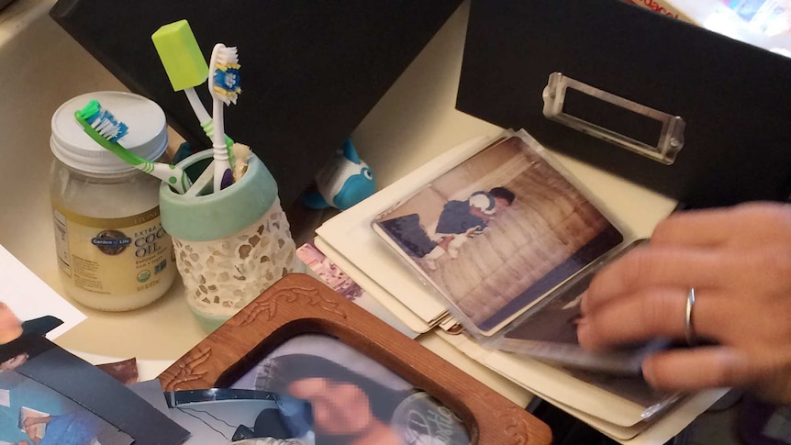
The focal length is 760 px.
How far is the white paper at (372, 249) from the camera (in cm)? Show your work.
Edge pixels: (321, 239), (492, 139)
Real size ~ 15.3 cm
Apparent size = sqrt((492 - 321)**2 + (239 - 139)**2) = 198 px
Depth = focal length * real size / apparent size = 760 * 15.3 / 198 = 58.7 cm
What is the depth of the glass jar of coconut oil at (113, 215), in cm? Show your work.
Edge pixels: (104, 91), (118, 312)
Real size ~ 16.0 cm
Apparent size = sqrt((118 - 104)**2 + (312 - 91)**2) = 221 px
Depth = focal length * real size / apparent size = 760 * 16.0 / 221 = 55.0 cm
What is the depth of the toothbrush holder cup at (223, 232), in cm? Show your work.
Edge pixels: (162, 183), (211, 331)
Real size ~ 11.0 cm
Apparent size = sqrt((211 - 162)**2 + (331 - 183)**2) = 156 px
Depth = focal length * real size / apparent size = 760 * 11.0 / 156 = 53.6 cm
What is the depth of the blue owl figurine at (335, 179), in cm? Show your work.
Edge pixels: (355, 147), (305, 206)
Real size ~ 6.9 cm
Apparent size = sqrt((355 - 305)**2 + (206 - 147)**2) = 77 px
Depth = focal length * real size / apparent size = 760 * 6.9 / 77 = 68.1 cm
